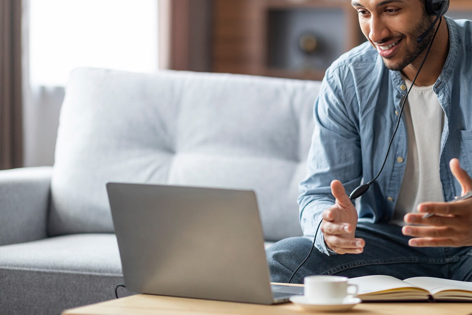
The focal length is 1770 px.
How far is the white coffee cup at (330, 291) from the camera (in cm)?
375.6
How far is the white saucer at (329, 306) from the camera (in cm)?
374.4
